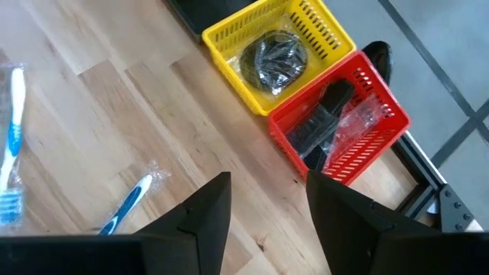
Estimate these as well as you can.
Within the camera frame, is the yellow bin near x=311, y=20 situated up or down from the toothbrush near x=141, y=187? Up.
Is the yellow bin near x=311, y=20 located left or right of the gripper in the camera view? Right.
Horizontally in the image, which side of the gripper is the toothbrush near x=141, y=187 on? Left.
